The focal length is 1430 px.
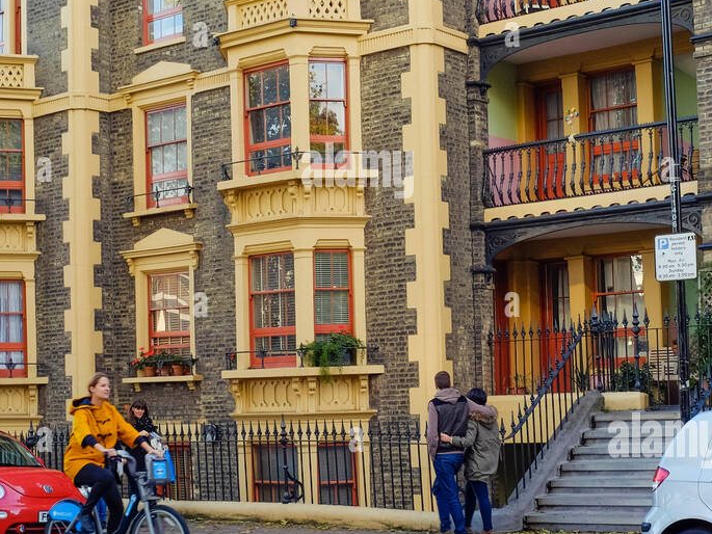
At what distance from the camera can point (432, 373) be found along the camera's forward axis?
21.8 metres

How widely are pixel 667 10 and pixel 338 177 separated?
20.5ft

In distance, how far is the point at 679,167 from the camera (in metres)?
19.8

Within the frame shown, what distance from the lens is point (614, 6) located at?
22153 mm

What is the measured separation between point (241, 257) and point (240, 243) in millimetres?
226

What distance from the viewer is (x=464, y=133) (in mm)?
23375

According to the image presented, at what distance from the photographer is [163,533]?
12.9 metres

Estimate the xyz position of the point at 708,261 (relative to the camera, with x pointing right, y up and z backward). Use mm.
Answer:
(5167, 85, -20941)

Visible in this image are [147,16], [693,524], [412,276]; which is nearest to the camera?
[693,524]

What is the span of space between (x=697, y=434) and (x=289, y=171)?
12.1 m

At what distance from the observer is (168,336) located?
25.7 metres

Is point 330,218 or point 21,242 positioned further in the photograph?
point 21,242

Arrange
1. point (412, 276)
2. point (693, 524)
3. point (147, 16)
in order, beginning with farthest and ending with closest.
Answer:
point (147, 16) → point (412, 276) → point (693, 524)

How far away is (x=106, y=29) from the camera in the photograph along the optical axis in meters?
26.8

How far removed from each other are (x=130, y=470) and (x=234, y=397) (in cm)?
1103

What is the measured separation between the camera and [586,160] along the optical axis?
22.9 meters

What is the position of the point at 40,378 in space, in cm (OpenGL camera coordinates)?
(-586, -207, -2659)

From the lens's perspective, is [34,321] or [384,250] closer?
[384,250]

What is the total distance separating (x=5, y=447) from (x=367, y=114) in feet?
27.3

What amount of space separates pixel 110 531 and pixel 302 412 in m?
9.46

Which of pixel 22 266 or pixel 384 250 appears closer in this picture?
pixel 384 250

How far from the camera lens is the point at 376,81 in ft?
75.1

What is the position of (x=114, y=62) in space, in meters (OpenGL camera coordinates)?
(-4.54, 3.85, -26.80)
